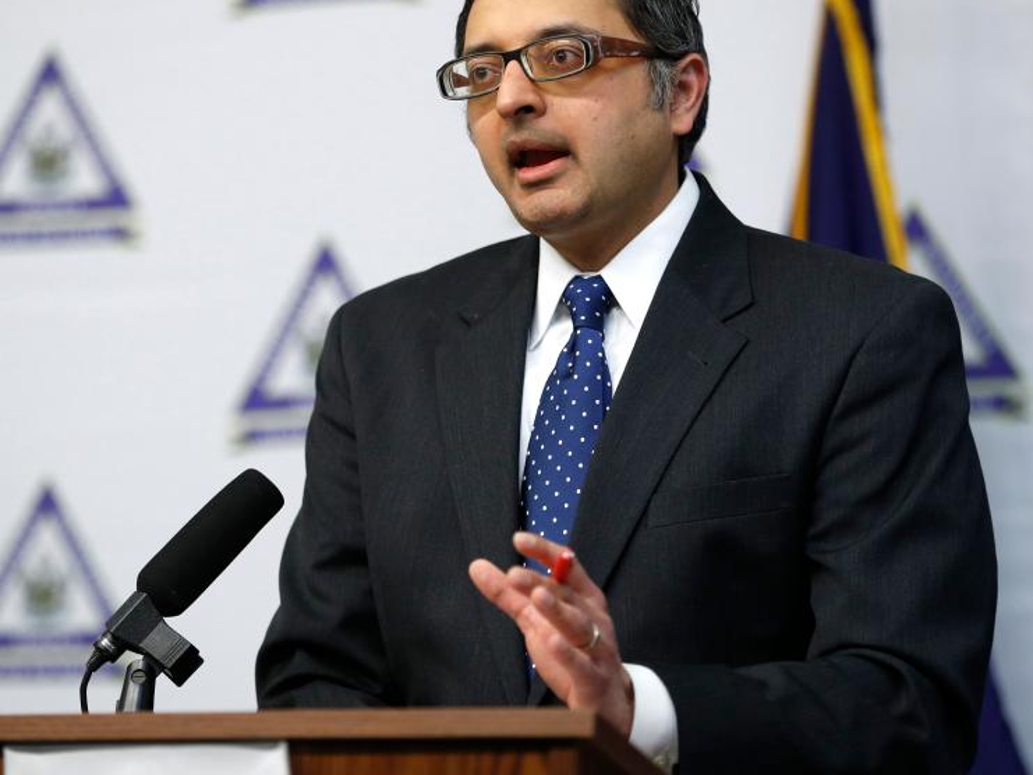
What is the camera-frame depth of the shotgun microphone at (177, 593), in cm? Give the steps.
Edge pixels: (249, 469), (87, 713)
True span parallel to the image plane ≈ 21.5 cm
Apparent span = √((249 − 87)² + (713 − 469)²) = 293 px
Focal length ≈ 5600 px
Distance = focal length × true span ÷ apparent span = 5600 × 21.5 ÷ 293 = 410.9 cm
